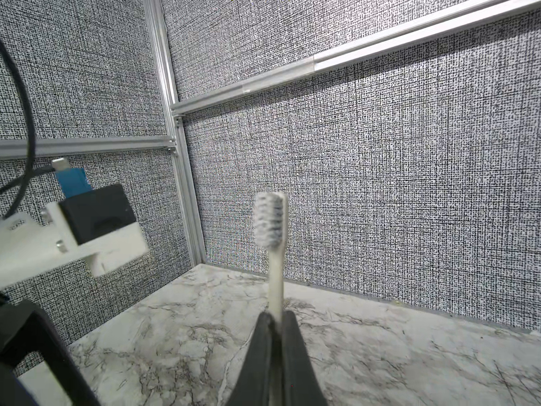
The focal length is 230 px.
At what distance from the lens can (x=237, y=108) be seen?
1.990 ft

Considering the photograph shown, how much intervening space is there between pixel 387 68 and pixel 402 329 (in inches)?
17.46

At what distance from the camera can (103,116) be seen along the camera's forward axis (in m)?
0.583

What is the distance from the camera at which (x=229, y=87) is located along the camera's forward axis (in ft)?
1.852

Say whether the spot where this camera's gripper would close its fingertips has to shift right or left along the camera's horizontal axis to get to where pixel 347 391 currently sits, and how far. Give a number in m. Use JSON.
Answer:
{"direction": "right", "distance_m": 0.106}

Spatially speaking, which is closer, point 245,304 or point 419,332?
point 419,332

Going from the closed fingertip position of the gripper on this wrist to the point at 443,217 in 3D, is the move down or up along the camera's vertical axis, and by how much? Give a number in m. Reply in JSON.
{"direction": "up", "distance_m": 0.024}

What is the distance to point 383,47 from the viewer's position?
0.375 meters

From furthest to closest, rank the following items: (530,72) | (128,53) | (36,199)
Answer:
(128,53) → (36,199) → (530,72)

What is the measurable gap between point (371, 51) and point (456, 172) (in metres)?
0.244

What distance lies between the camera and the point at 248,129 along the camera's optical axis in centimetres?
60.1

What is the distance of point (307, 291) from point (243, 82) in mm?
500

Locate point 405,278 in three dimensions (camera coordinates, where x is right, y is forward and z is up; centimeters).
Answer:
(27.2, 45.0, -14.0)

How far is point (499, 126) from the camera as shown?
336 mm

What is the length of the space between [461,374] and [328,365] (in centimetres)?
18.5

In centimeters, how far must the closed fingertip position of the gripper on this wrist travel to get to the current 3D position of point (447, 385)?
36.7

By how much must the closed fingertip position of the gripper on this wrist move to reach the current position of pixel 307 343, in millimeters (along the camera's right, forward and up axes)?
(65, 318, -188)

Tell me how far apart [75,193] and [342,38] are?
0.480 m

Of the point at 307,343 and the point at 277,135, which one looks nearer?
the point at 307,343

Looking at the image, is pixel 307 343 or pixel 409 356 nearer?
pixel 409 356

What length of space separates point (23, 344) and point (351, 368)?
38.3 cm

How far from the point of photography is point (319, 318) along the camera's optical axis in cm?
47.0

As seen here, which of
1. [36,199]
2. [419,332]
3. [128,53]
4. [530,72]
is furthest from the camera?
[128,53]

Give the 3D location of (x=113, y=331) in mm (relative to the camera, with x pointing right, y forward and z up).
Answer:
(-357, 534, -273)

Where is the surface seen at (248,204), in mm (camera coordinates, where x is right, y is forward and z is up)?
(-64, 654, -4)

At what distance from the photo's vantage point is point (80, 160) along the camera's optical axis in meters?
0.546

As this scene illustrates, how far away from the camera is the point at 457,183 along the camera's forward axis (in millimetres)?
378
